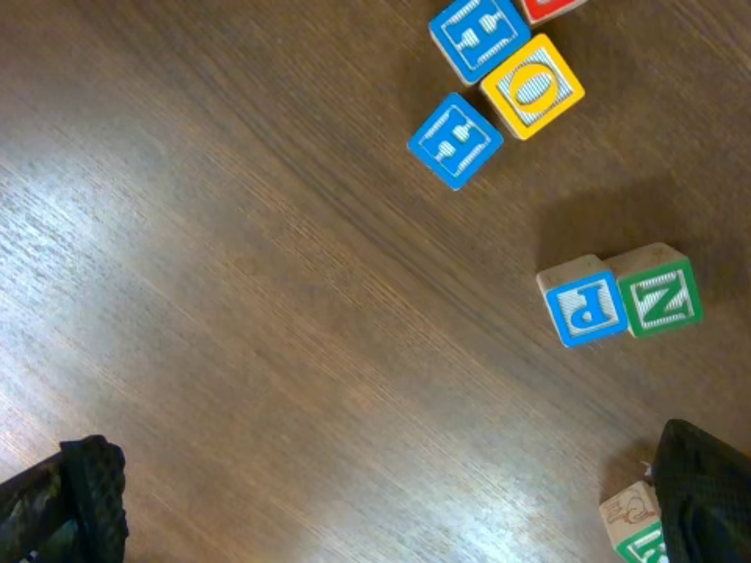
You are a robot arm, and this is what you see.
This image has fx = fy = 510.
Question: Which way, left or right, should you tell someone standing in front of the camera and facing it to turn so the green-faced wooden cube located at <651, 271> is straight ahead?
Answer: Left.

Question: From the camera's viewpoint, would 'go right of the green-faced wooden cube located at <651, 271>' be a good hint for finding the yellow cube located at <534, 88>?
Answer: No.

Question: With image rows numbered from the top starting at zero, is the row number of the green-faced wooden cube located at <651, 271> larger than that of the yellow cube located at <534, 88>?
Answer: Yes.

